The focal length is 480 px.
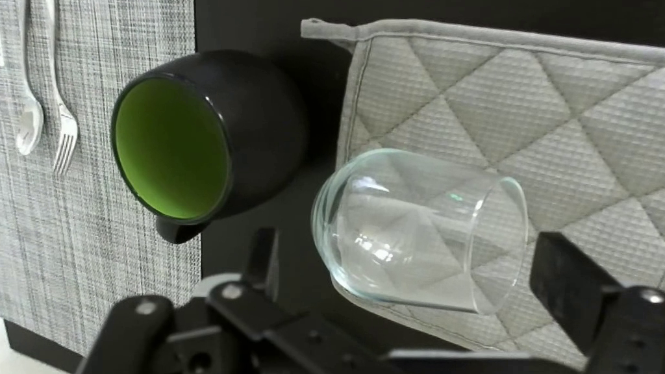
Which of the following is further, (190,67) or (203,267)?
(203,267)

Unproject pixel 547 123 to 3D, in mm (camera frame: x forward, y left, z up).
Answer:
(277, -122, 36)

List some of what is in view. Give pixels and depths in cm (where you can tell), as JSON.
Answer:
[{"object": "clear glass cup", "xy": [414, 235]}, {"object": "grey quilted pot holder", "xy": [544, 111], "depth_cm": 27.5}]

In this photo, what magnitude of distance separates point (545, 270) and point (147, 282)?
16.07 inches

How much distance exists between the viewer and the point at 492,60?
10.96 inches

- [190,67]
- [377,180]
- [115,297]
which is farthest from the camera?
[115,297]

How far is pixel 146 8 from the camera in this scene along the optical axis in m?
0.37

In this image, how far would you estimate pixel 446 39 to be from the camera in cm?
28.5

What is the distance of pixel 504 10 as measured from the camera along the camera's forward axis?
0.27 metres

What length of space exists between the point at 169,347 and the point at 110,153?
0.38 metres

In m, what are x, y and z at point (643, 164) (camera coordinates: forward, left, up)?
(0.263, -0.166, 0.012)

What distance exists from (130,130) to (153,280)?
0.23 metres

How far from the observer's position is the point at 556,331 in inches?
12.18

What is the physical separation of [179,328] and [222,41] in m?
0.29

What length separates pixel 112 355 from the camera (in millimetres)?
89

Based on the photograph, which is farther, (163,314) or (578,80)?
(578,80)

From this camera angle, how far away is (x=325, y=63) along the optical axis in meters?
0.32

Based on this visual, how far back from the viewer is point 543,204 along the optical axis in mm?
290
